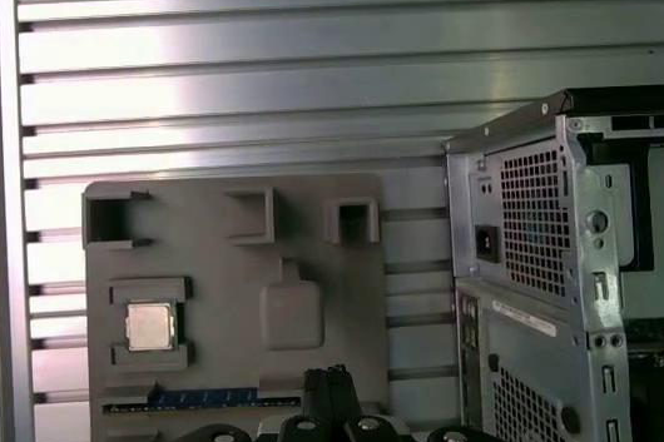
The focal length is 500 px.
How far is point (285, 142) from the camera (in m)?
0.38
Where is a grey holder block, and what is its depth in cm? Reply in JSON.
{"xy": [292, 306], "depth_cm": 22.6}
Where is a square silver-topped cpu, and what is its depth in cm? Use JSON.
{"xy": [150, 321], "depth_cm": 34.9}
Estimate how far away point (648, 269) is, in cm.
20.8
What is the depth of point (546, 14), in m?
0.39
